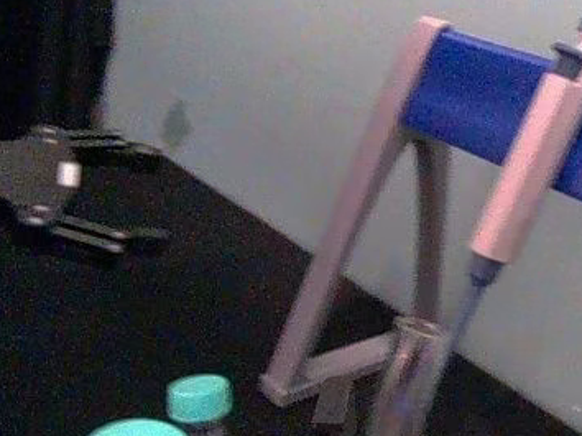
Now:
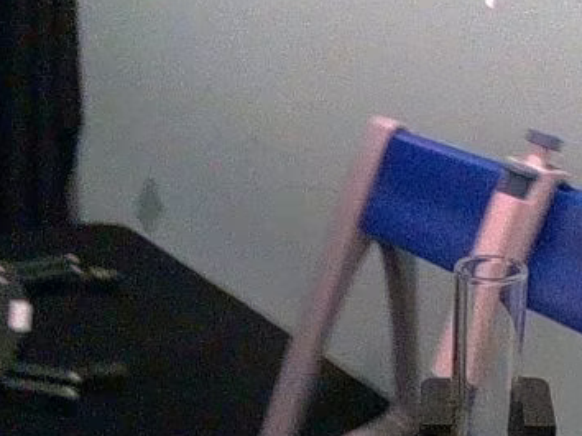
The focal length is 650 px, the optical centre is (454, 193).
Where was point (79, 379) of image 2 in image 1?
[124, 237]
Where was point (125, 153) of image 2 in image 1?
[155, 73]
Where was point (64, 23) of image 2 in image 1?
out of view
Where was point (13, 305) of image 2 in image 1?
[62, 165]
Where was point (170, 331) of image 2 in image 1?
[195, 238]
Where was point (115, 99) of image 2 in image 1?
[148, 18]
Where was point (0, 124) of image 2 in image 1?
[32, 37]
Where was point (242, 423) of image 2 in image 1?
[265, 322]
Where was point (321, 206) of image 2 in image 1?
[351, 124]
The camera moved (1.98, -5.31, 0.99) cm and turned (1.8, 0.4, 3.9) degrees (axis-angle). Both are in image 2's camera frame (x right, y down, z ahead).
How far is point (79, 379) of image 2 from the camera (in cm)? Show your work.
Match in image 1: (124, 237)
Lens distortion: small
Corrected for the turn = (124, 237) rotated by (-1.8, -0.4, -3.9) degrees = (122, 280)
Parallax in y = 280 - 379 = -99 px
Pixels from centre = 280 - 193 = 87 px
Depth = (focal length · move down - pixels from centre · move ahead) / parallax = (650 · (-5.31) - 87 · 0.99) / (-99) = (-3451.5 - 86.13) / (-99) = -3537.63 / (-99) = 35.7 cm
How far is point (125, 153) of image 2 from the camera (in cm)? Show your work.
Match in image 1: (155, 73)
Lens distortion: small
Corrected for the turn = (155, 73) rotated by (-1.8, -0.4, -3.9) degrees = (144, 114)
Parallax in y = 114 - 153 = -39 px
Pixels from centre = 114 - 193 = -79 px
Depth = (focal length · move down - pixels from centre · move ahead) / parallax = (650 · (-5.31) - (-79) · 0.99) / (-39) = (-3451.5 - (-78.21)) / (-39) = -3373.29 / (-39) = 86.5 cm
